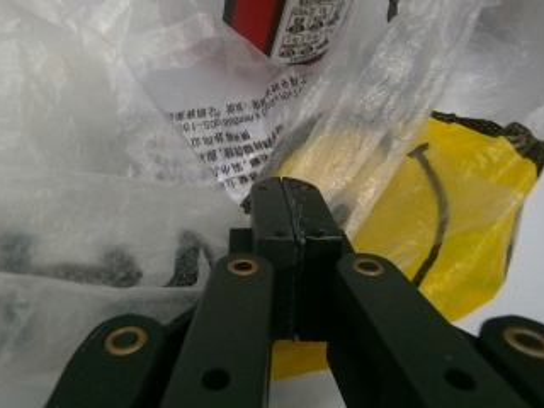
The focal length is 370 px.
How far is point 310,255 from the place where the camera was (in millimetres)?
77

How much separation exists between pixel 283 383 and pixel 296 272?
3.1cm

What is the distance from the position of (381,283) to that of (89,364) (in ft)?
0.165

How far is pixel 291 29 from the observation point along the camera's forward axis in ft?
0.381

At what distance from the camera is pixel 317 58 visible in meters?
0.122

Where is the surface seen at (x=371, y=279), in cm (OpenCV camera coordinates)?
(1.8, 1.4, 6.9)

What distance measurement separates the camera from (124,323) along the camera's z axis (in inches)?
2.38

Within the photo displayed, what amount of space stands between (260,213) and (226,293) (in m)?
0.027

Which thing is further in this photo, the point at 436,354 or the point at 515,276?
the point at 515,276

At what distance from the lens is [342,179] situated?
4.15 inches

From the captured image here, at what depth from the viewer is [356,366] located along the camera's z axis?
7.0 centimetres

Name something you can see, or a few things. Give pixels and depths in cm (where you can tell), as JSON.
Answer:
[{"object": "yellow packet", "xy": [470, 194]}, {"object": "bag", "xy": [39, 128]}, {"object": "red can", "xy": [293, 26], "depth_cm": 11.5}]

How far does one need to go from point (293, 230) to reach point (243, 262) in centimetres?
1.4

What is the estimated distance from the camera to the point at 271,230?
0.080 metres

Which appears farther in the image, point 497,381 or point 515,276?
point 515,276

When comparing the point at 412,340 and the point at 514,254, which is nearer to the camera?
the point at 412,340

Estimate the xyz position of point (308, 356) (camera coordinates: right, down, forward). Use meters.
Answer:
(0.008, 0.036, 0.088)

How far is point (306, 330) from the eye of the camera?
0.083 metres
